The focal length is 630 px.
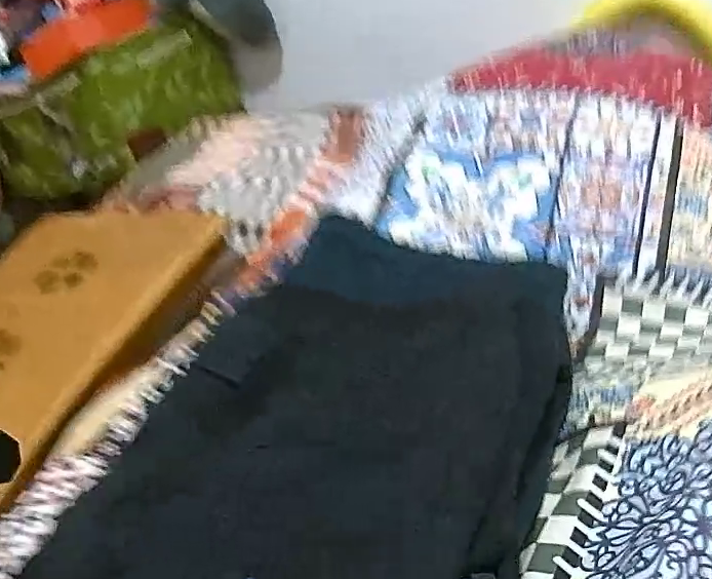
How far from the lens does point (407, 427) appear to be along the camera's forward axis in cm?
30.1

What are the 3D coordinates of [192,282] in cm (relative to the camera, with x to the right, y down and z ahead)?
(-16.5, -1.0, 63.0)

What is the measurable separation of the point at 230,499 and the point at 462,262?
224 mm

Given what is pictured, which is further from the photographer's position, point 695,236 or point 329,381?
point 695,236

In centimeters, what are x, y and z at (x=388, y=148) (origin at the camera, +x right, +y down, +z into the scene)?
(2.9, -13.1, 57.6)

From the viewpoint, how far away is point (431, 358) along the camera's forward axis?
1.170 feet

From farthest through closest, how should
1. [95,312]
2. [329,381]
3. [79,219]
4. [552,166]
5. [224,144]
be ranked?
[224,144] → [79,219] → [95,312] → [552,166] → [329,381]

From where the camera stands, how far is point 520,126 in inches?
20.11

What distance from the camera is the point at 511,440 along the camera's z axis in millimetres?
289

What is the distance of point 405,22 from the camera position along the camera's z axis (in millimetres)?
1354

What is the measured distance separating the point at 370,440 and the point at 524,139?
0.315 metres

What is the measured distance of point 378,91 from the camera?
4.926ft

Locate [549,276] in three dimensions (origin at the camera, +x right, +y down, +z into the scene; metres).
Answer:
(0.122, -0.012, 0.392)

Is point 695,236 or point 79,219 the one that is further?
point 79,219

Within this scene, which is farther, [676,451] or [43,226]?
[43,226]

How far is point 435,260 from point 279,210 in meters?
0.401

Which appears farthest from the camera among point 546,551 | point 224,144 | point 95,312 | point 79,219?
point 224,144

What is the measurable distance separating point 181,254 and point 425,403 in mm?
399

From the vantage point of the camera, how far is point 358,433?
299 millimetres

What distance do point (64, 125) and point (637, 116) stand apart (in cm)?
125.8

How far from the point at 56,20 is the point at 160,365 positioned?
1132mm

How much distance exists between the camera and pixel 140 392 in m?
0.435

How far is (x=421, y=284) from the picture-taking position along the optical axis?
1.355 ft
